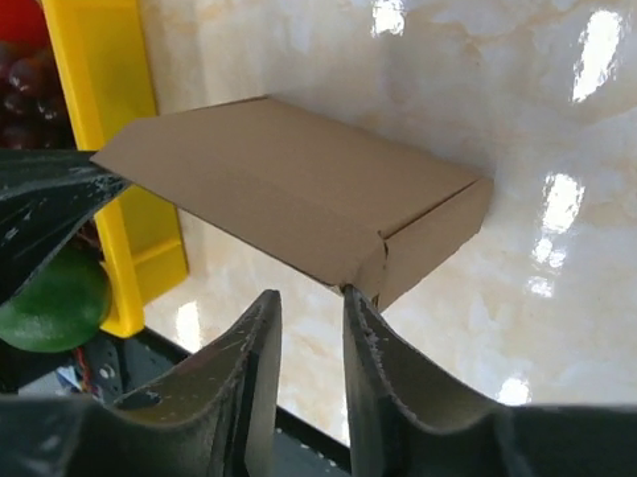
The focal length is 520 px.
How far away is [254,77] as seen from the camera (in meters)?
0.276

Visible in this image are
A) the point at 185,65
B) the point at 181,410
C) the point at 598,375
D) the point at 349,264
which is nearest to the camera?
the point at 181,410

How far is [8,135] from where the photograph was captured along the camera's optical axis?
29.8 cm

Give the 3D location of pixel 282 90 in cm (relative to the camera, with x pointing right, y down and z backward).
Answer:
(-1.9, -7.7, -26.9)

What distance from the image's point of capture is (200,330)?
393 mm

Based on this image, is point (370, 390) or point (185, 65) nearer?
point (370, 390)

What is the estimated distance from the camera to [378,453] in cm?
7.9

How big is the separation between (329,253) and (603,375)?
14.6cm

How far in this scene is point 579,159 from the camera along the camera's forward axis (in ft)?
0.638

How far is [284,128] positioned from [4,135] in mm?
179

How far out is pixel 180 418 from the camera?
0.061 meters

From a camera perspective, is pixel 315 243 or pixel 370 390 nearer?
pixel 370 390

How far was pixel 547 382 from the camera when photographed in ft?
0.772

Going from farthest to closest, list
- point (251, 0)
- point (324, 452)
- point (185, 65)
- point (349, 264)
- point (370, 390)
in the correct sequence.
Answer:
1. point (324, 452)
2. point (185, 65)
3. point (251, 0)
4. point (349, 264)
5. point (370, 390)

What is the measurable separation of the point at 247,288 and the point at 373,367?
0.257 meters

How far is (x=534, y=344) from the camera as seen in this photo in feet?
0.763

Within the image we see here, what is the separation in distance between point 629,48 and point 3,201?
0.749ft

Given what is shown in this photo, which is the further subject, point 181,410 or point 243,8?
point 243,8

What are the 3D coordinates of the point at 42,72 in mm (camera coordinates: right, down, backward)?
(-153, -92, -285)

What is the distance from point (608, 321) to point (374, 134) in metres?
0.129

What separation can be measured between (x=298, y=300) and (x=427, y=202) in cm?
15.3

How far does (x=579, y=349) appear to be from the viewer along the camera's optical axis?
221mm

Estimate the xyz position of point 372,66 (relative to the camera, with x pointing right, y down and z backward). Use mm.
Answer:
(24, -78, -233)
